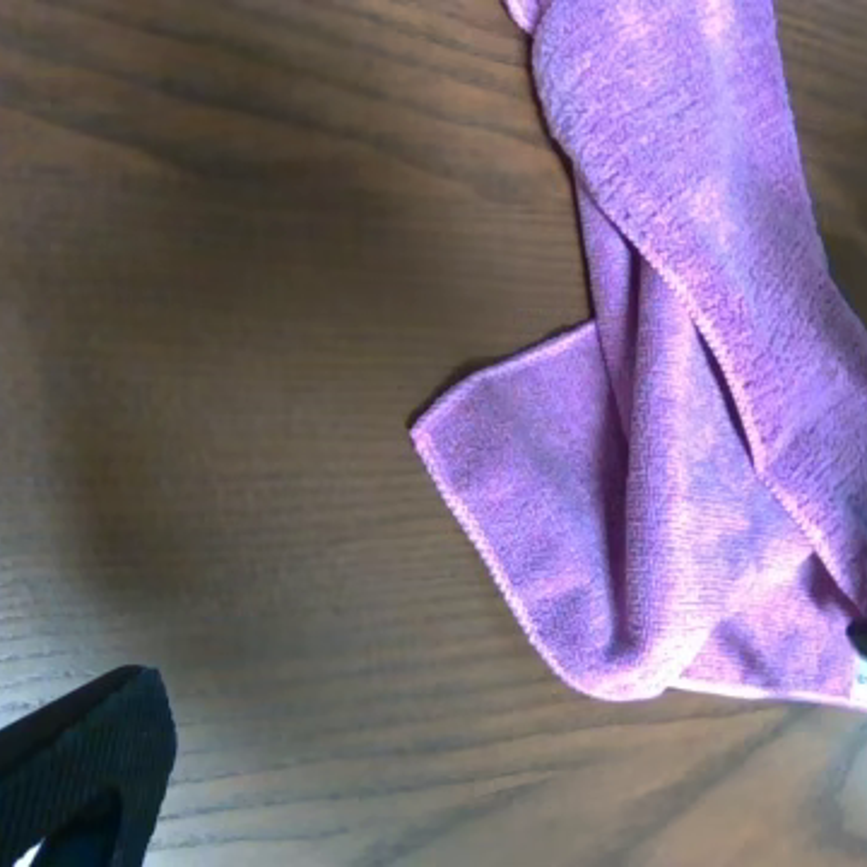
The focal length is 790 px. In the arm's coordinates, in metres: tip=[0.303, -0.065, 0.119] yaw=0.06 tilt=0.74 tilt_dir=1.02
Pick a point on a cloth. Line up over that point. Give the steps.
Cloth: at (665, 458)
Spot straight below the gripper: (291, 614)
Error right in the image ≈ 0.100 m
Error up in the image ≈ 0.045 m
Image right, in the arm's axes = (cos(yaw), sin(yaw)) = (cos(0.06), sin(0.06)) = (0.998, 0.060)
Image up, in the arm's axes = (-sin(yaw), cos(yaw)) = (-0.060, 0.998)
Move = error right × image right + error up × image up = 0.100 × (0.998, 0.060) + 0.045 × (-0.060, 0.998) = (0.097, 0.051) m
Goal = tip + move = (0.303, -0.065) + (0.097, 0.051) = (0.400, -0.014) m
Distance to move = √(0.097² + 0.051²) = 0.110 m
Lined up before moving (within 0.02 m)? 0.110 ≥ 0.02, so no
